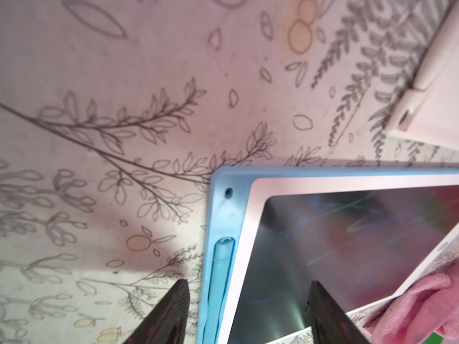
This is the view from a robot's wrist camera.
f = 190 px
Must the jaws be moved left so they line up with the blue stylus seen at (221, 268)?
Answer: Yes
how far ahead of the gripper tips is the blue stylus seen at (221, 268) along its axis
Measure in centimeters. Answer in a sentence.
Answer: I'd say 0.8 centimeters.
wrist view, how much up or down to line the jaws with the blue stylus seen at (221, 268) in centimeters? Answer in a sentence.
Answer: Go 0.3 centimeters up.
